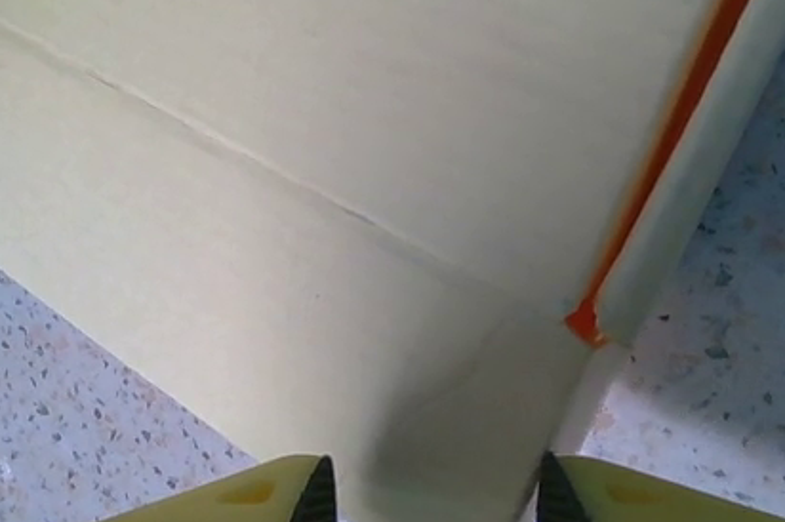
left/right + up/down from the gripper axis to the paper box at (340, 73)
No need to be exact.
Left 1 cm / up 5 cm.
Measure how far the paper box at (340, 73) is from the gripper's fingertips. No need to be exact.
6 cm.
